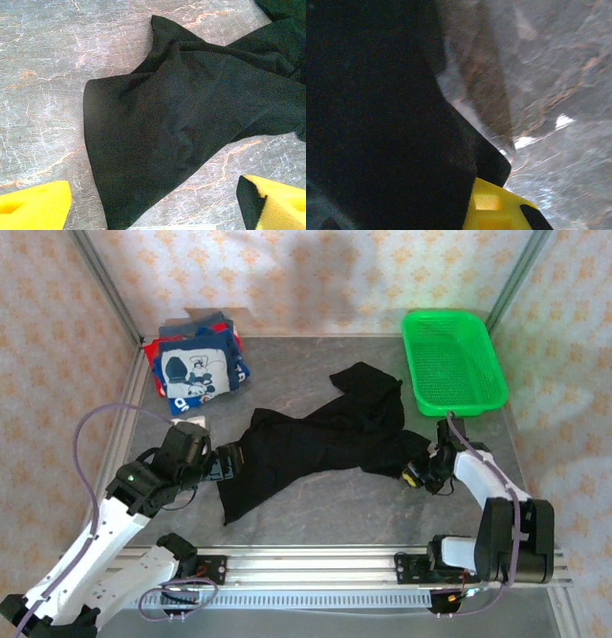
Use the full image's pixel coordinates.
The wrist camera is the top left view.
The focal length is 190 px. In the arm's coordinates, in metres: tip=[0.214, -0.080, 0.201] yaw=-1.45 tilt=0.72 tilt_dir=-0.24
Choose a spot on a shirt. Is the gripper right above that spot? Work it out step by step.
Shirt: at (181, 129)
Going straight down, the gripper lands at: (116, 166)
Error right in the image ≈ 0.103 m
Error up in the image ≈ 0.054 m
Image right, in the arm's axes = (cos(yaw), sin(yaw)) = (cos(-1.45), sin(-1.45)) = (0.121, -0.993)
Image up, in the arm's axes = (-sin(yaw), cos(yaw)) = (0.993, 0.121)
Move = error right * image right + error up * image up = 0.103 * (0.121, -0.993) + 0.054 * (0.993, 0.121) = (0.066, -0.096) m
Goal = tip + move = (0.214, -0.080) + (0.066, -0.096) = (0.280, -0.176) m
Length of the move = sqrt(0.066^2 + (-0.096)^2) = 0.116 m
Lined up (within 0.02 m)? 0.116 >= 0.02, so no
